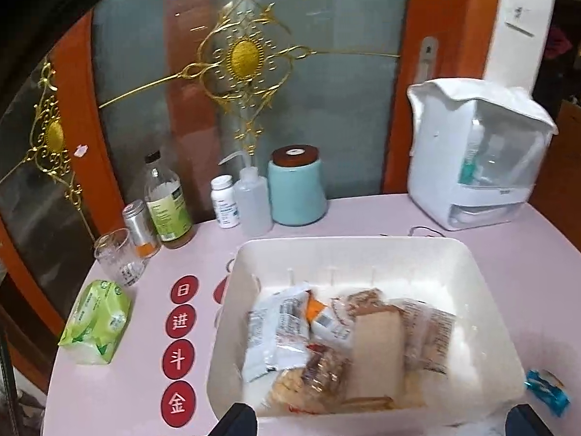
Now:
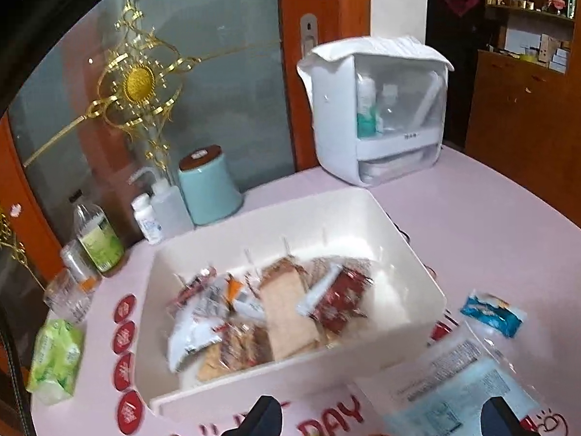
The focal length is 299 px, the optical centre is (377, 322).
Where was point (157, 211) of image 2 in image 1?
[237, 197]
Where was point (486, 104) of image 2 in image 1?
[559, 156]
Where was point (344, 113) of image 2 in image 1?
[452, 155]
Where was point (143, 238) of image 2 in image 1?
[214, 219]
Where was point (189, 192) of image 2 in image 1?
[277, 187]
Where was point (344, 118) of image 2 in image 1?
[450, 159]
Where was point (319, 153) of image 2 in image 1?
[411, 181]
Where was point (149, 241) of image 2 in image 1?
[220, 224]
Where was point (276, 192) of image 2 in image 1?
[362, 210]
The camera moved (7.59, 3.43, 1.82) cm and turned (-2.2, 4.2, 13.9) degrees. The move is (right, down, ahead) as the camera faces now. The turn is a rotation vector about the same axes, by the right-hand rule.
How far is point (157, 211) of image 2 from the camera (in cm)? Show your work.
Match in image 1: (237, 197)
Lens distortion: too large to triangulate
Estimated depth ~ 39.1 cm
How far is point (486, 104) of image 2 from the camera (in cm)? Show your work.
Match in image 1: (559, 156)
Lens distortion: too large to triangulate
Estimated depth ~ 158.0 cm
